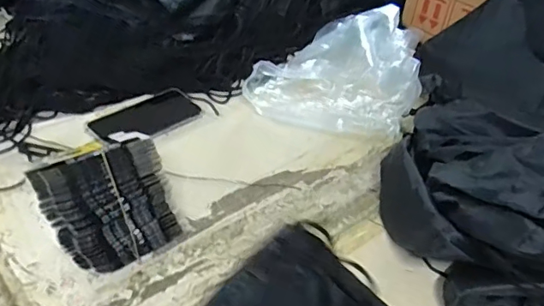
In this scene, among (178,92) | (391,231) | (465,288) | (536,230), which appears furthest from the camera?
(178,92)

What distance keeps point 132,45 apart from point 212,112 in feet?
0.542

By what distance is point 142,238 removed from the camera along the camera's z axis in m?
0.552

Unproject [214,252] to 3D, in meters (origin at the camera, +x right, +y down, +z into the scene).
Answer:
(-0.063, 0.110, 0.574)

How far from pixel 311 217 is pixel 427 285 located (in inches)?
6.04

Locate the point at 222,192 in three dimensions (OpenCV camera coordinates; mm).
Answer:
(-61, 49, 643)

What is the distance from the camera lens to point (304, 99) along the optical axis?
798 millimetres

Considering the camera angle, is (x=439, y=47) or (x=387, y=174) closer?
(x=387, y=174)

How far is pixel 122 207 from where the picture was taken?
53.4 cm

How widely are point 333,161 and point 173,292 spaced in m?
0.288

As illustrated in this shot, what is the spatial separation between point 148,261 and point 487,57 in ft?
1.977

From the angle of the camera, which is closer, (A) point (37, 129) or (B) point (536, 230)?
(B) point (536, 230)

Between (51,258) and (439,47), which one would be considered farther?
(439,47)

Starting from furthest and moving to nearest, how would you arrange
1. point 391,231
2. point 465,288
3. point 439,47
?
point 439,47 > point 391,231 > point 465,288

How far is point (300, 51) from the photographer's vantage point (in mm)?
883

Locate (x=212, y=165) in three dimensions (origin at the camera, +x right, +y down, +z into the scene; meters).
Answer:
(-0.078, 0.016, 0.684)

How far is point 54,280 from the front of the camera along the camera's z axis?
526 mm

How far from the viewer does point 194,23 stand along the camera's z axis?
0.868 meters

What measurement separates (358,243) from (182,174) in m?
0.232

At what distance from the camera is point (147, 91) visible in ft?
2.563

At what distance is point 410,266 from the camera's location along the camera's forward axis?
1.944 ft

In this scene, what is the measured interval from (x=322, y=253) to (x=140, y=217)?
23.3cm

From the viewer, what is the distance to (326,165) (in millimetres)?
704
